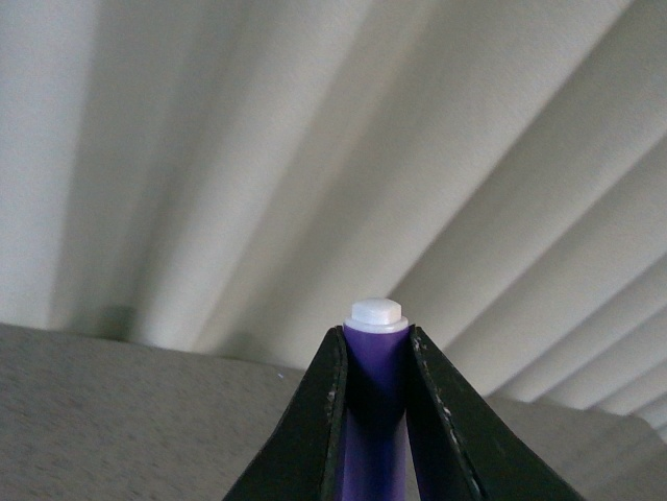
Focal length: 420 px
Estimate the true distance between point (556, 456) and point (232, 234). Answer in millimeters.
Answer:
~607 millimeters
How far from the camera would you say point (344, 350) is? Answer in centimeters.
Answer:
About 8.7 centimeters from the camera.
